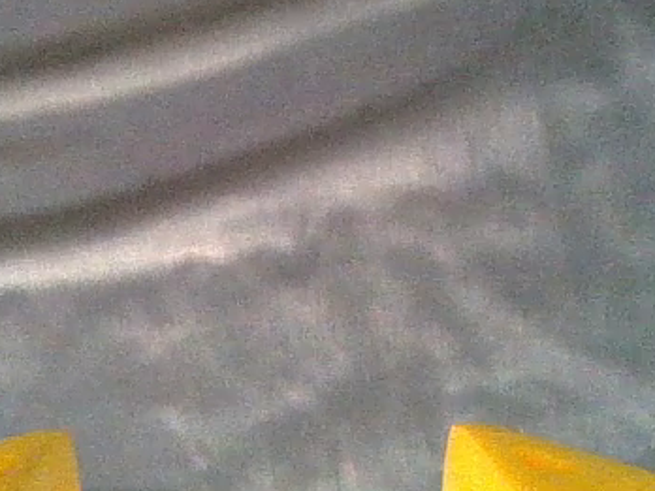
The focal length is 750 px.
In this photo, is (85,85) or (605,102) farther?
(85,85)

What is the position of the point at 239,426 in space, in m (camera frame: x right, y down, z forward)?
(-0.028, 0.056, 0.236)

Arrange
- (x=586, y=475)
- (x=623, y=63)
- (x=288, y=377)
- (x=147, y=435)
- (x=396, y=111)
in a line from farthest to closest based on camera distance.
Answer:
(x=147, y=435)
(x=288, y=377)
(x=396, y=111)
(x=623, y=63)
(x=586, y=475)

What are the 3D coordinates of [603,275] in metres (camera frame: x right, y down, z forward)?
(0.067, 0.007, 0.192)

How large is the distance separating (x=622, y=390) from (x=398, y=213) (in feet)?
0.23

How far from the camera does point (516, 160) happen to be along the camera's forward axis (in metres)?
0.20

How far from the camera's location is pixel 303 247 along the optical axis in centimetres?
22.2

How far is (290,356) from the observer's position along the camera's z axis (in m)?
0.23

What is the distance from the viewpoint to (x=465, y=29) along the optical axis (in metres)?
0.20

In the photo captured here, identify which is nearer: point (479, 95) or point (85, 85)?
point (479, 95)

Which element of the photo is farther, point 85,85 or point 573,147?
point 85,85

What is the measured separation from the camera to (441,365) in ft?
0.69

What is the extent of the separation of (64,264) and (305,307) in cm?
9.4

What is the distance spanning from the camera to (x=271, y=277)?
227mm

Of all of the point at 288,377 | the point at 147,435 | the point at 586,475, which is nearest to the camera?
the point at 586,475

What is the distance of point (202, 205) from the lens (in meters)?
0.23

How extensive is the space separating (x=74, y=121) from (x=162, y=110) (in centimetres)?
3.8

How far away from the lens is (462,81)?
0.20 metres

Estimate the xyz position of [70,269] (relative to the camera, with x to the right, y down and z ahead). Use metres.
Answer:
(-0.091, 0.009, 0.256)

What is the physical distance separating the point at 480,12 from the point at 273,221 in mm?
83

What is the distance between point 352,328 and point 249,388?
4.0cm

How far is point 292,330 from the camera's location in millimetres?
226
